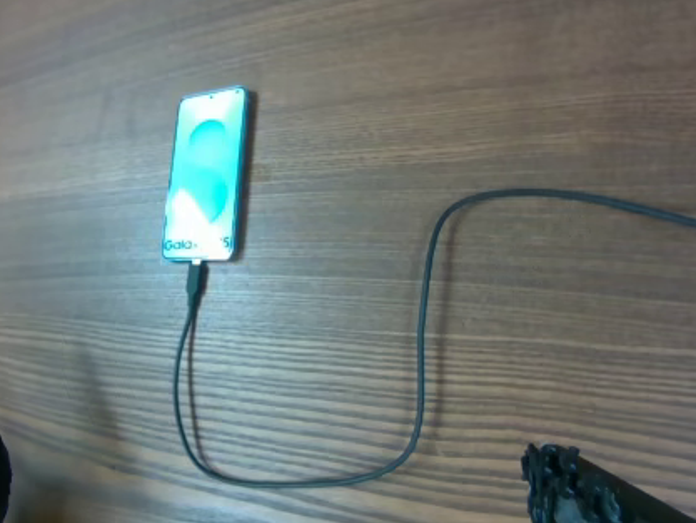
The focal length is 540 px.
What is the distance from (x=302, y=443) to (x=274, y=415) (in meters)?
0.028

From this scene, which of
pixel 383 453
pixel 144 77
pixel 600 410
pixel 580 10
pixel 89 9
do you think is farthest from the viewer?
pixel 89 9

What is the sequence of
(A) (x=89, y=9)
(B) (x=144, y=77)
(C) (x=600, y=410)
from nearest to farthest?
(C) (x=600, y=410) → (B) (x=144, y=77) → (A) (x=89, y=9)

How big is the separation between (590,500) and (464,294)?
0.282m

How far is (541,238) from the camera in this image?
0.356 m

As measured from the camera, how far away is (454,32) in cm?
40.3

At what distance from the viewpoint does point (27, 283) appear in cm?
48.3

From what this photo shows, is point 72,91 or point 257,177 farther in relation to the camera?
point 72,91

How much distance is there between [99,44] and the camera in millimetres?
520

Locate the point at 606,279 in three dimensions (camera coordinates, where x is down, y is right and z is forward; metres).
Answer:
(0.011, 0.149, 0.340)

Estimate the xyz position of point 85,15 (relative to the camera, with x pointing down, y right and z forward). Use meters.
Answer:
(-0.258, -0.274, 0.536)

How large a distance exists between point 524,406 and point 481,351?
0.131 ft

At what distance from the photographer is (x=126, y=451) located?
1.352 ft

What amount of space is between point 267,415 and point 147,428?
107 millimetres

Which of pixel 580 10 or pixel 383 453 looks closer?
pixel 383 453

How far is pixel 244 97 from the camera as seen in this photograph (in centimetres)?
43.7

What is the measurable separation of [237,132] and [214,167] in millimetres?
34

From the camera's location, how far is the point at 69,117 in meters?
0.513

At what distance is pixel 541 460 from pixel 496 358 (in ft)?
0.849

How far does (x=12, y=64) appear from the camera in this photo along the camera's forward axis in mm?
559

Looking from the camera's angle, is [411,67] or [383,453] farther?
[411,67]

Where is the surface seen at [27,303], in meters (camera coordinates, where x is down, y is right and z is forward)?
(0.040, -0.306, 0.478)

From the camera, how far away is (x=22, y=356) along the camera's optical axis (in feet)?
1.530
